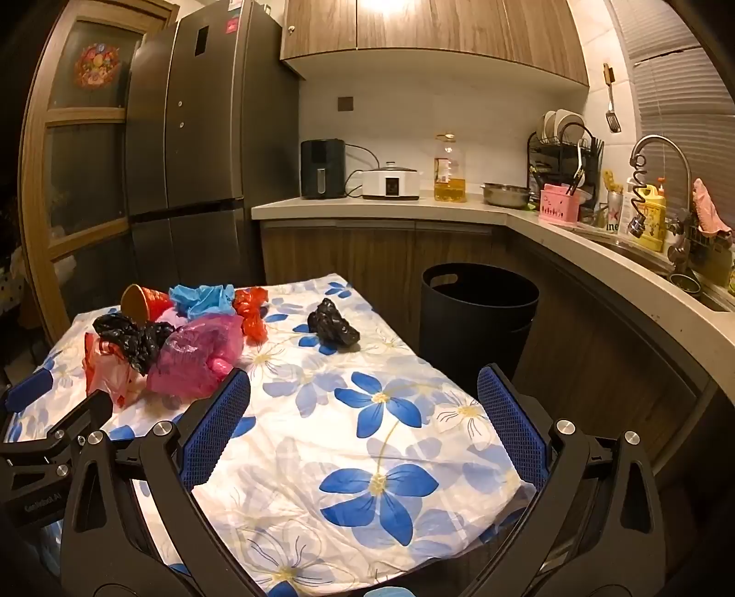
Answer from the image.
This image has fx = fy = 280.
> what depth is point (x=550, y=100) at
a) 205 millimeters
b) 357 millimeters
c) 619 millimeters
d) 1076 millimeters
d
> Compute the depth of point (x=237, y=153) in camera coordinates.
a) 1418 millimeters
b) 2323 millimeters
c) 528 millimeters
d) 865 millimeters
d
> Compared with point (x=448, y=299), is point (x=334, y=482) closer to the camera?
a) Yes
b) No
a
